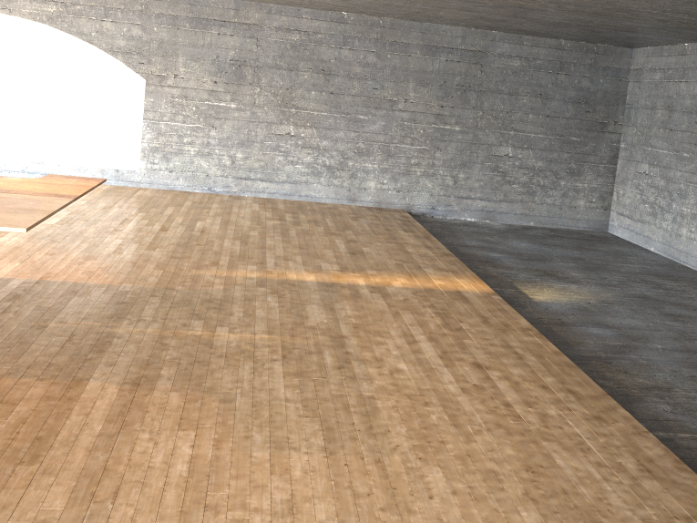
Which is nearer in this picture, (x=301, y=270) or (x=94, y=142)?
(x=301, y=270)

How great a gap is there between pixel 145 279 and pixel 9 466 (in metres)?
2.91

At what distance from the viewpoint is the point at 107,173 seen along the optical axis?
409 inches

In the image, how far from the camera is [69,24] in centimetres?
995

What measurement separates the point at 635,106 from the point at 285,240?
5.60 m

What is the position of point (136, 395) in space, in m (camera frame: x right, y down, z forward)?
(-0.99, 0.62, 3.89)

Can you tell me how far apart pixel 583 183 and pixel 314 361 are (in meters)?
7.58

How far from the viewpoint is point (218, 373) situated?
14.0 ft

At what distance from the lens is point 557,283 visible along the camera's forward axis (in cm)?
756

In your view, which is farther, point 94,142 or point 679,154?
point 94,142

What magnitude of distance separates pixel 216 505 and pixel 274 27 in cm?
820

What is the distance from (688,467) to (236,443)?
6.60 ft

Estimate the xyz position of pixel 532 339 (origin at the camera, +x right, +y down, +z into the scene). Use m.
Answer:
(1.23, 0.52, 5.40)

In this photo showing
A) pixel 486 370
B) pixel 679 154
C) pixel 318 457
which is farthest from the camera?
pixel 679 154

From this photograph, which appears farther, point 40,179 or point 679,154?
point 679,154

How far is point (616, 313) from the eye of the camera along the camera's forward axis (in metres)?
6.64

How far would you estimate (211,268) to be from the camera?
6512mm

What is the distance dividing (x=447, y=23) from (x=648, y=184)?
131 inches

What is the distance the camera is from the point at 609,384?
490 cm

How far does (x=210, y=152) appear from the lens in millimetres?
10472

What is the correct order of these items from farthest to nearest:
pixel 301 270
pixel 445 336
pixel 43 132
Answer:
pixel 43 132 → pixel 301 270 → pixel 445 336

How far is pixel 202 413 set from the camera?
3764 mm

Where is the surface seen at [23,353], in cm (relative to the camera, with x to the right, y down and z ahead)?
(-167, 46, 430)
